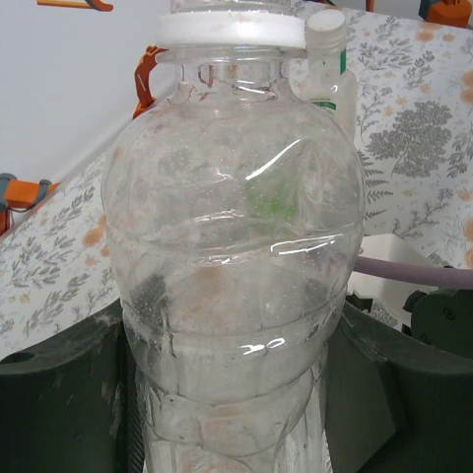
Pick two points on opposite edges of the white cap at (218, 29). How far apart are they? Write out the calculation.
True size ~ 2.8 cm
Opposite edges: (159, 29), (305, 30)
Size in the image = sqrt((305 - 159)**2 + (30 - 29)**2) = 146 px
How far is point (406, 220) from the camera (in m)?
0.472
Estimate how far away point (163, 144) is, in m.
0.075
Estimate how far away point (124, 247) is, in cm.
7.8
